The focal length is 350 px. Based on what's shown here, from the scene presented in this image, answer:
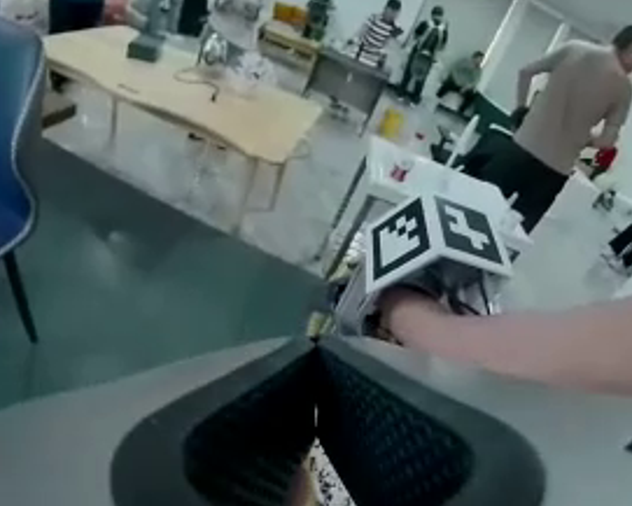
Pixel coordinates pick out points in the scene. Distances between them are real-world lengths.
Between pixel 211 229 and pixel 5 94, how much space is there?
100.3cm

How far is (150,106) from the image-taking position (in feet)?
3.848

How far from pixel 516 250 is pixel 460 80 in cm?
496.1

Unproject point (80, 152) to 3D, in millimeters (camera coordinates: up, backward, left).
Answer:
(548, -1863, 1450)

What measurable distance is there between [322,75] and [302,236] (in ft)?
7.135

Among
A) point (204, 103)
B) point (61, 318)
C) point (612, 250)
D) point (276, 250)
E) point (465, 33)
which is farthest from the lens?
point (465, 33)

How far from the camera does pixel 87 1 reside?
72.73 inches

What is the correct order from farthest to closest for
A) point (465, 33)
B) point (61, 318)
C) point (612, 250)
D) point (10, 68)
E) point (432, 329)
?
point (465, 33) > point (612, 250) > point (61, 318) > point (10, 68) > point (432, 329)

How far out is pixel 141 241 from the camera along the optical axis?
1292 millimetres

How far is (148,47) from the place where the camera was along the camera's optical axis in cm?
138.2

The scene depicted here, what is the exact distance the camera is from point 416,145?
1.173m

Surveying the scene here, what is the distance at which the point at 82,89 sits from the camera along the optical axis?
2302 mm

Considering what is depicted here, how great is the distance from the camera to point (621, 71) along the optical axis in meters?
1.232

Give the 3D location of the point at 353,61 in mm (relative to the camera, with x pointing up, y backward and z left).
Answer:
(1852, -3082, -373)

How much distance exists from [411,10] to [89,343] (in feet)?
18.675

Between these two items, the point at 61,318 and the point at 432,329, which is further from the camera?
the point at 61,318

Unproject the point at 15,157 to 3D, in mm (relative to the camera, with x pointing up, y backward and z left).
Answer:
(135, -484, 520)

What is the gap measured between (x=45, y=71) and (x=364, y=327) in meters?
0.699

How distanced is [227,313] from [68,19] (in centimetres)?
245.9

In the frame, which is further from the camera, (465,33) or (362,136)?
(465,33)

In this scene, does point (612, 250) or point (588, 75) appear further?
point (612, 250)

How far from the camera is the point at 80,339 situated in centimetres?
96.1

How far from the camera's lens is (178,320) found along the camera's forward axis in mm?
1144
